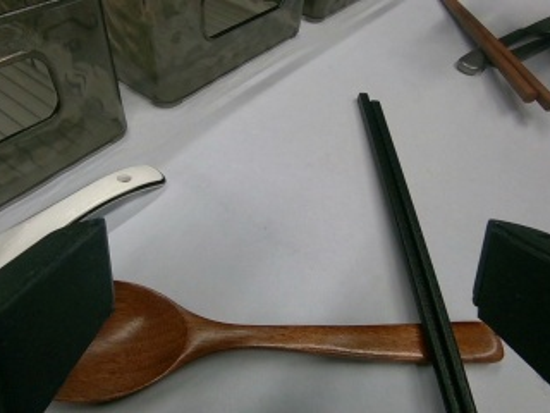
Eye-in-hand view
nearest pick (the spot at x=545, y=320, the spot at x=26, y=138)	The spot at x=545, y=320
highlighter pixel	Highlighter not visible
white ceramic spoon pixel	x=67, y=210
